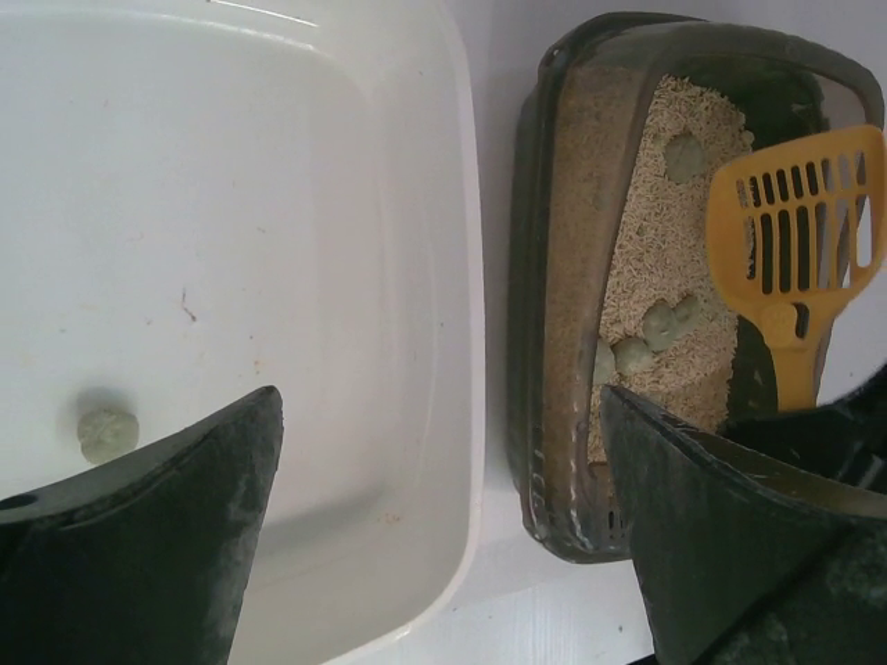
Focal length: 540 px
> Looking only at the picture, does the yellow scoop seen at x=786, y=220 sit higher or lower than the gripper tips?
higher
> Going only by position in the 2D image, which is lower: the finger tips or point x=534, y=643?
point x=534, y=643
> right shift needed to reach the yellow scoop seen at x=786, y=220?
yes
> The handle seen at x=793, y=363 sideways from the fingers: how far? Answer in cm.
right 21.2
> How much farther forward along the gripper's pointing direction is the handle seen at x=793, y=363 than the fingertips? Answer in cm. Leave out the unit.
11.1
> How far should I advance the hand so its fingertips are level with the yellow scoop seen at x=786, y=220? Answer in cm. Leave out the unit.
19.2
